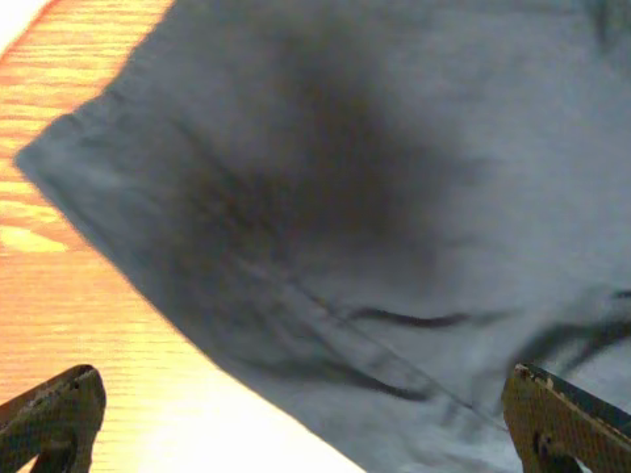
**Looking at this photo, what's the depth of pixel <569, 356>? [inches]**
Maybe 8.0 in.

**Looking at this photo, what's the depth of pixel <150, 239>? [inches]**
Maybe 8.0 in.

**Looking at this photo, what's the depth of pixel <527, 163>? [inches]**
Maybe 8.6 in.

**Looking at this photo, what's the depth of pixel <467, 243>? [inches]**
Maybe 8.3 in.

